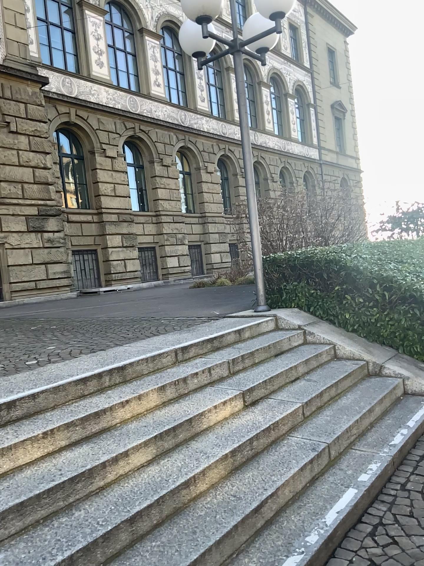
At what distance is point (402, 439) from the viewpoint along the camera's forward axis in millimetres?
3445

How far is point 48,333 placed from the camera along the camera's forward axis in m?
4.99

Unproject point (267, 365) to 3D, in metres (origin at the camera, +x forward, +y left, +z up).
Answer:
(4.27, -0.51, -0.80)

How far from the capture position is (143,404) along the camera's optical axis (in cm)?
323

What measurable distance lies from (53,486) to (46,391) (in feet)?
2.85

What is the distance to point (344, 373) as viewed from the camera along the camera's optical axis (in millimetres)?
4363

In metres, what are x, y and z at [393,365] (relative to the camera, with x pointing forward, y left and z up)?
(4.74, -1.84, -0.89)

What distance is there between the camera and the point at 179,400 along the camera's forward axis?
3.43 metres

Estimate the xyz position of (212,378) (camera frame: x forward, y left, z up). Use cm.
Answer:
(387, -1, -83)

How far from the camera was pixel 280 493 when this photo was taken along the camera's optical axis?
266cm

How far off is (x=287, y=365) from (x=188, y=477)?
194cm

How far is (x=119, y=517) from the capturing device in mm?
2223

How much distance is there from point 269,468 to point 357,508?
54 cm

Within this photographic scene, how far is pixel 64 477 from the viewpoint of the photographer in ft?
7.77

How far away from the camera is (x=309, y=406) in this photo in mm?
3709

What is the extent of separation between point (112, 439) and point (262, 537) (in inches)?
39.1

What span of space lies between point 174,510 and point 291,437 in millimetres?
1132
